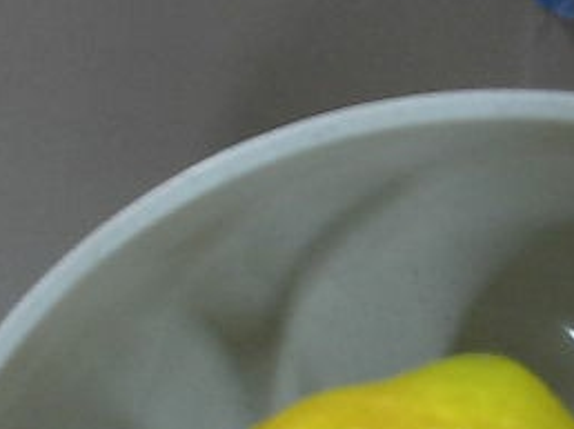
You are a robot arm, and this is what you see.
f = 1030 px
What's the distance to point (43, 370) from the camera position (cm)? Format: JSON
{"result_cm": 14.3}
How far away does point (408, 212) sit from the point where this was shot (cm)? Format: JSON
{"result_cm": 18.4}
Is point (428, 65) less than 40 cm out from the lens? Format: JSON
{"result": true}
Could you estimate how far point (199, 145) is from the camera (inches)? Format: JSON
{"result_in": 7.5}
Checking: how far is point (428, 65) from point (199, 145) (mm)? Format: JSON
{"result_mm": 44}
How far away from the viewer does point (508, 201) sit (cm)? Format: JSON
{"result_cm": 18.4}
